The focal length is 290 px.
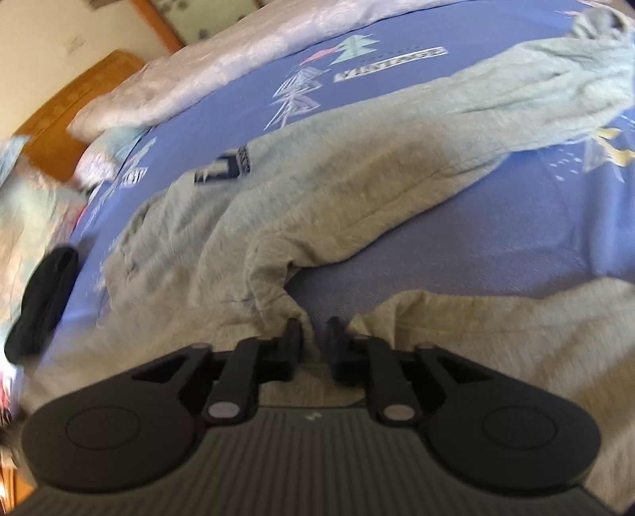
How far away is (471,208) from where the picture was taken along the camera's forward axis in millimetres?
165

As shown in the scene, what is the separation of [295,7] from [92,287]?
3.145ft

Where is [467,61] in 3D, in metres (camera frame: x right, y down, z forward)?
(0.202, -0.251, 0.284)

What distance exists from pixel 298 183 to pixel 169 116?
82.4 centimetres

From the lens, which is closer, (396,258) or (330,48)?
(396,258)

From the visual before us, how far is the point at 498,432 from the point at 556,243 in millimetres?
147

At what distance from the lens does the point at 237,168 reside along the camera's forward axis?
270 millimetres

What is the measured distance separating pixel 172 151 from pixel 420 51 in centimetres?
50.6

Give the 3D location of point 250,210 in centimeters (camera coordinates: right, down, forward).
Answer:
(-4.0, -2.9, 19.0)

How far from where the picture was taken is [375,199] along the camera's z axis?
0.164m

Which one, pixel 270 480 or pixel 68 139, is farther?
pixel 68 139

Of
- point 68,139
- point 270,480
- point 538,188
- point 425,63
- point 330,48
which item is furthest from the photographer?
point 68,139

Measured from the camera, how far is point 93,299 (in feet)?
1.202

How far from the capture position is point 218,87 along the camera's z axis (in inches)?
26.81

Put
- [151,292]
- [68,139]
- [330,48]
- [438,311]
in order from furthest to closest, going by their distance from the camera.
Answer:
[68,139]
[330,48]
[151,292]
[438,311]

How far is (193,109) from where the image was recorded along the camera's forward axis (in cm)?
69.1

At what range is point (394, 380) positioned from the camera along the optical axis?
66 millimetres

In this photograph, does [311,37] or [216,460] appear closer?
[216,460]

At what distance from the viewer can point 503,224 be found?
155 mm

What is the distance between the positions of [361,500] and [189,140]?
62.3 centimetres

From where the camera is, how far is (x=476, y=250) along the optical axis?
0.508 feet

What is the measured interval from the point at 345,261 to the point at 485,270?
0.268ft

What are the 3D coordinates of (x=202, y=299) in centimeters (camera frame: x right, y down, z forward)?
(-6.8, 2.8, 17.5)
